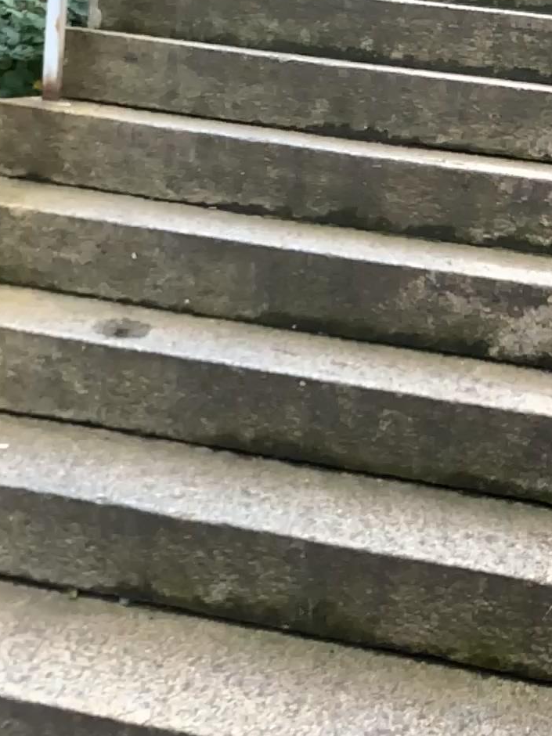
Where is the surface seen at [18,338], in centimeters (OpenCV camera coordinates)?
(-46, -5, 228)

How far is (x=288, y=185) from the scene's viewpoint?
277 centimetres

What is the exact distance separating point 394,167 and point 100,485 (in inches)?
44.0

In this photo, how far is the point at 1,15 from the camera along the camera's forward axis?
12.4ft

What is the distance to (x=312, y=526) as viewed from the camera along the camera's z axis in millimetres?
1981

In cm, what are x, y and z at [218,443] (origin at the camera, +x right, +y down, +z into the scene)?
(-10, 14, 225)

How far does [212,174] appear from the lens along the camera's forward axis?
2797 mm

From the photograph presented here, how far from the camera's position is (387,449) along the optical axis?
2.19 m

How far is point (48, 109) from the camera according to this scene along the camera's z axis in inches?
116

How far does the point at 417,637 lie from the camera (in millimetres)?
1925

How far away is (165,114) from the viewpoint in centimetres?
304

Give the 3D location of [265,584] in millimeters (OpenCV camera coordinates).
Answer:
(-17, 337, 1955)

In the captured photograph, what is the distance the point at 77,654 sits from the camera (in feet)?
6.01
